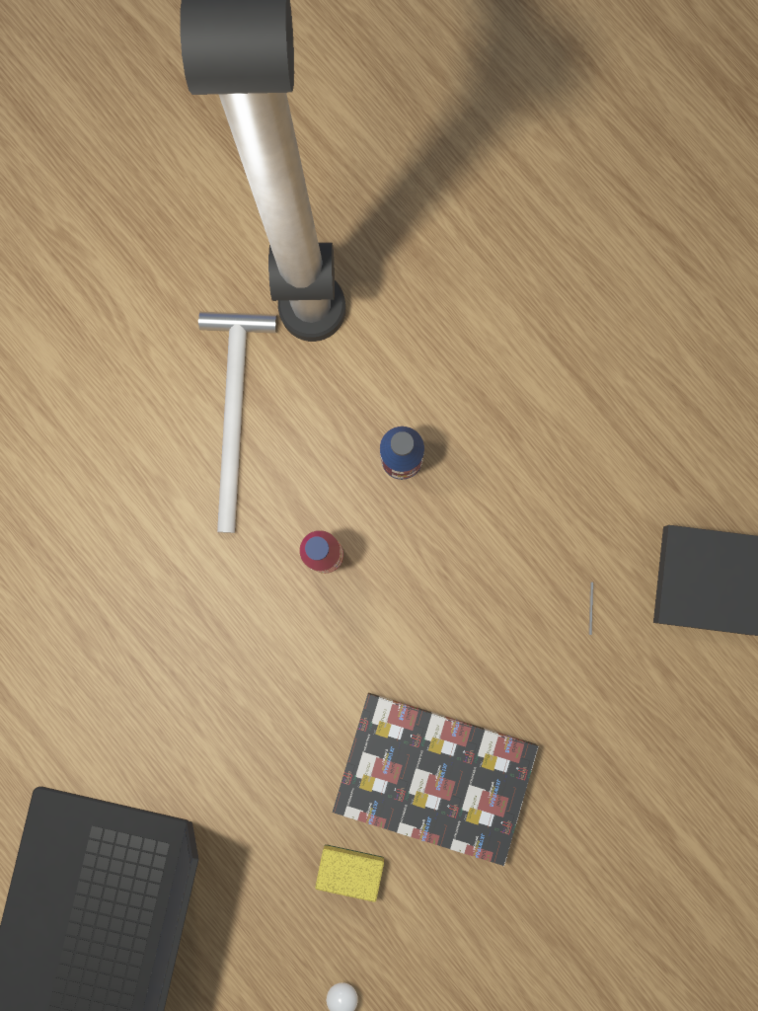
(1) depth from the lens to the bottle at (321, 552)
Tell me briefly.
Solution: Estimated at 1.50 m.
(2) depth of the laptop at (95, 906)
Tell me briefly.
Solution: Estimated at 1.62 m.
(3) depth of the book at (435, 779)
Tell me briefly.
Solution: Estimated at 1.60 m.
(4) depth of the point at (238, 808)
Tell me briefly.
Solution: Estimated at 1.64 m.
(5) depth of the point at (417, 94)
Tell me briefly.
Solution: Estimated at 1.73 m.
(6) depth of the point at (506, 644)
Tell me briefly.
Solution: Estimated at 1.65 m.
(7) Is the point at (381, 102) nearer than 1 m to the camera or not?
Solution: no
